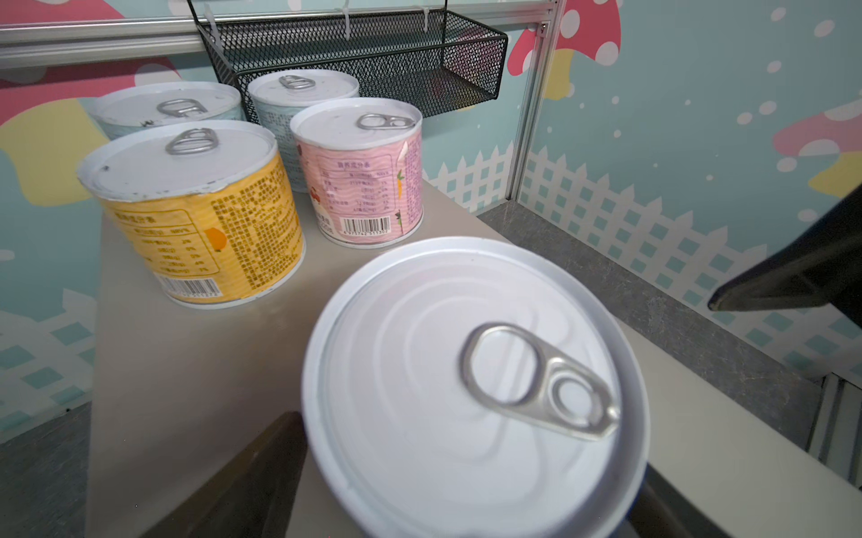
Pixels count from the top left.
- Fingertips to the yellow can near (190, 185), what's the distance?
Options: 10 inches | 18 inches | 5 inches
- 5 inches
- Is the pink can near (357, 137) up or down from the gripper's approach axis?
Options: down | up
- up
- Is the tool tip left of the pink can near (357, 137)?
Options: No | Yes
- No
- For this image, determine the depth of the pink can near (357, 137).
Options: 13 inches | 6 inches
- 6 inches
